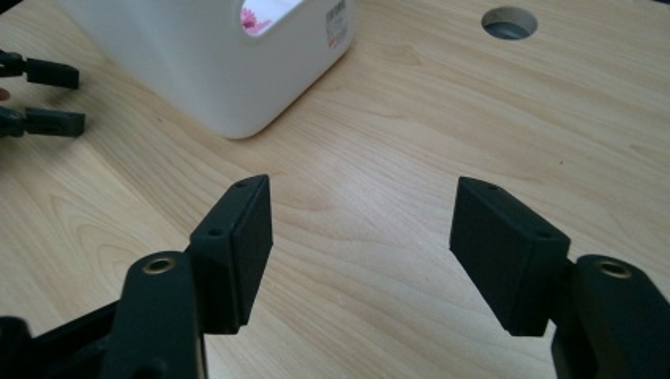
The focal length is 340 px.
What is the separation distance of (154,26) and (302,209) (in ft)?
0.477

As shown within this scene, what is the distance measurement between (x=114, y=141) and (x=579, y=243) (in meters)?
0.377

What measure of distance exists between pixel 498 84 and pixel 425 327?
0.208 m

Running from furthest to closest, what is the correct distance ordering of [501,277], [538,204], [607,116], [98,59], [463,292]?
[98,59]
[607,116]
[538,204]
[463,292]
[501,277]

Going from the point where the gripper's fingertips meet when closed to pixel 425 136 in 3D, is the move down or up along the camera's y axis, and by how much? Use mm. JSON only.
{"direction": "up", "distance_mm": 48}

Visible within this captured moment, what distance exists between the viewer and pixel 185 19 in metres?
0.183

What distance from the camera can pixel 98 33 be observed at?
0.281 meters

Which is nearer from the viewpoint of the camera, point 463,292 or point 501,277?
point 501,277

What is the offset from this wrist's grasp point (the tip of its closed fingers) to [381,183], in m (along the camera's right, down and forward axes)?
(0.026, -0.010, 0.144)

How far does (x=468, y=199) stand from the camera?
9.5cm

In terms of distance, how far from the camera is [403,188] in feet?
0.826

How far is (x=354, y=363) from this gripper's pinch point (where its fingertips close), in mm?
131

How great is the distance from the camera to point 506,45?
1.014ft

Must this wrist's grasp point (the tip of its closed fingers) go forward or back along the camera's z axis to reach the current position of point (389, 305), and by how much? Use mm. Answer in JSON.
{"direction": "forward", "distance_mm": 102}

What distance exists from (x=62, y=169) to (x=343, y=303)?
0.276m

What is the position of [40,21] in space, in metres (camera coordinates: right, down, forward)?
(-0.363, -0.208, 0.422)

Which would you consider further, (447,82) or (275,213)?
(447,82)

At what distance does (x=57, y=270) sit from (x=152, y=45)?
18.3 centimetres

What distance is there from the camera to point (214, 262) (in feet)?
0.231

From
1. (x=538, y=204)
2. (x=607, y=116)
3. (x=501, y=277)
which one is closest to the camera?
(x=501, y=277)

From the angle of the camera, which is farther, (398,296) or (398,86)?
(398,86)

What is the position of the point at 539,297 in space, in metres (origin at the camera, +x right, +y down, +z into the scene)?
(0.044, 0.023, 0.074)

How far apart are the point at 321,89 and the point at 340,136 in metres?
0.057

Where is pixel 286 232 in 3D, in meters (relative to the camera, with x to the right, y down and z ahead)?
(-0.034, 0.031, 0.246)

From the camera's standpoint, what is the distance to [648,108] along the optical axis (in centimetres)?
26.0

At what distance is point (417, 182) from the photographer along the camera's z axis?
253 mm

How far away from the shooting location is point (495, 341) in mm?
198
